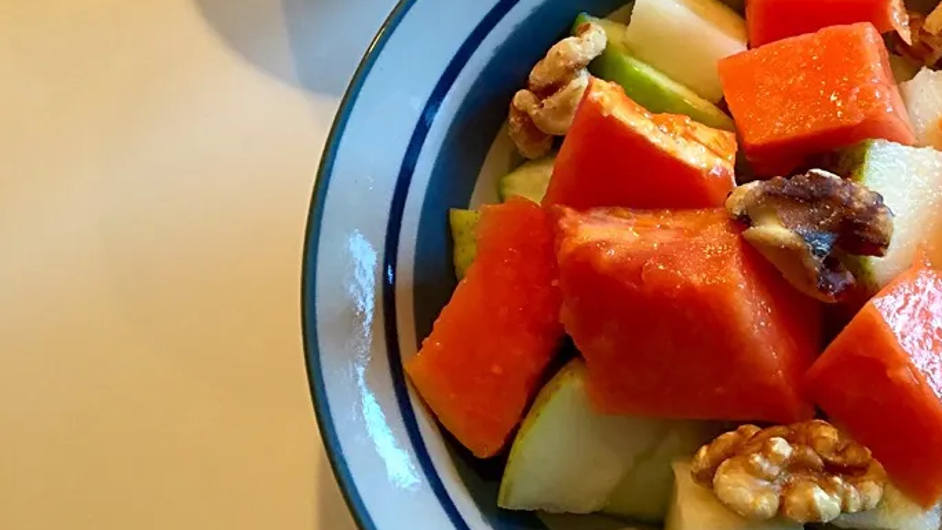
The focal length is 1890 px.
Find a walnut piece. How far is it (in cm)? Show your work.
Pixel: (789, 472)
Edge pixels: (692, 464), (884, 479)
Apparent span = √((884 - 692)² + (479 - 464)²) = 193 px
Real span ≈ 3.5 cm
Distance = focal length · real span / apparent span = 1890 · 3.5 / 193 = 34.3 cm
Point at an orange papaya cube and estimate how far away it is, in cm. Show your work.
Pixel: (495, 331)
Edge pixels: (462, 441), (530, 201)
Apparent span = √((530 - 462)² + (441 - 201)²) = 249 px
Real span ≈ 4.7 cm
Distance = focal length · real span / apparent span = 1890 · 4.7 / 249 = 35.7 cm
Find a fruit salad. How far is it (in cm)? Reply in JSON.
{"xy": [831, 281], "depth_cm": 34.7}
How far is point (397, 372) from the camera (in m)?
0.357
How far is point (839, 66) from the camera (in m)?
0.366
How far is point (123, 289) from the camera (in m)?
0.392
